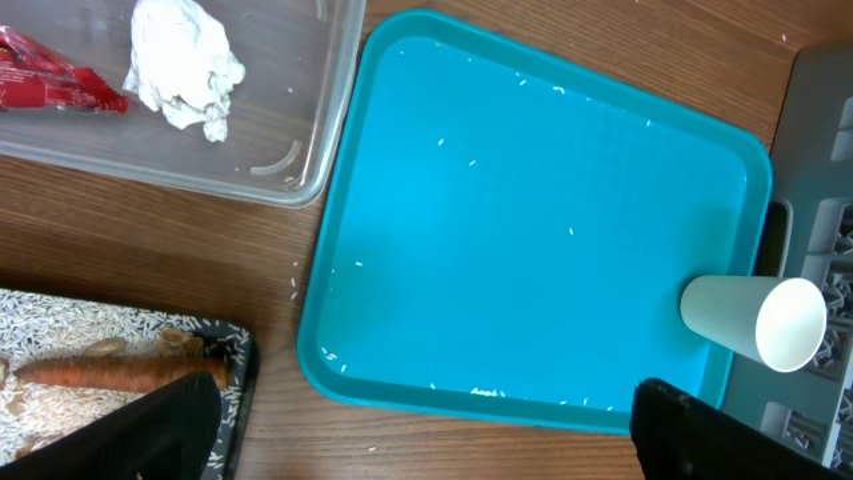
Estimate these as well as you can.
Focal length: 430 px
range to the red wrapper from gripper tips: 30 centimetres.
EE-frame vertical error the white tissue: 5 centimetres up.
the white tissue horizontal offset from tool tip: 15 centimetres to the left.
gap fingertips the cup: 36 centimetres.
